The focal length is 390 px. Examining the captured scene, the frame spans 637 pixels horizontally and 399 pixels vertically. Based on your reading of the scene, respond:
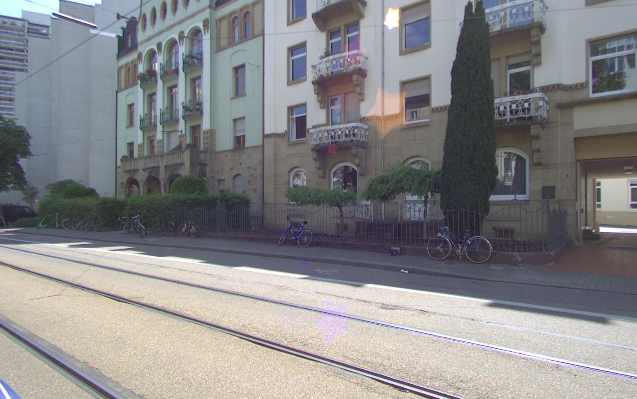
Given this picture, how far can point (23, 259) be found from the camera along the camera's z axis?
11705mm

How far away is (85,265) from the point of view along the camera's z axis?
411 inches

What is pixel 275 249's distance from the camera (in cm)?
1375

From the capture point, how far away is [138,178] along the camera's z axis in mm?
29866

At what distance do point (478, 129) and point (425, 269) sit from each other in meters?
4.36

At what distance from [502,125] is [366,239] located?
21.4 feet

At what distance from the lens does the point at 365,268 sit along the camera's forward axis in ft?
34.1

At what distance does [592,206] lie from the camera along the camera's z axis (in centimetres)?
2419

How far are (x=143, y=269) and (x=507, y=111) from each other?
46.7 ft

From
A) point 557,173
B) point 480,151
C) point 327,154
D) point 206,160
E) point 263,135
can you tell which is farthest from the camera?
point 206,160

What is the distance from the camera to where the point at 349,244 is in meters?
13.1

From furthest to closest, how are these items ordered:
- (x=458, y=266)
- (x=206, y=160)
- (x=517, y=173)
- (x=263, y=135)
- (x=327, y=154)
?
(x=206, y=160)
(x=263, y=135)
(x=327, y=154)
(x=517, y=173)
(x=458, y=266)

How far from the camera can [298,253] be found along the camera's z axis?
12562 millimetres

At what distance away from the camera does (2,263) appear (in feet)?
35.5

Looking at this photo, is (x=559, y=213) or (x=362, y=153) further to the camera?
(x=362, y=153)

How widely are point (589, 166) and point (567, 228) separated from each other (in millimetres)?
5425

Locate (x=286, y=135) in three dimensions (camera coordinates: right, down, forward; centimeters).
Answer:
(-190, -370, 2330)

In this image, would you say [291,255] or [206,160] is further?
[206,160]

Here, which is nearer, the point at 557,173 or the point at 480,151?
the point at 480,151

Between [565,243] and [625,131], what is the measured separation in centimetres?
436

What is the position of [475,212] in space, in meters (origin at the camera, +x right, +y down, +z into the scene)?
(4.38, 0.35, 10.92)

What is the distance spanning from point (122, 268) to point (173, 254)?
11.3 ft

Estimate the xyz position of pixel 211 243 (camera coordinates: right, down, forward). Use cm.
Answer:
(-451, 179, 1631)
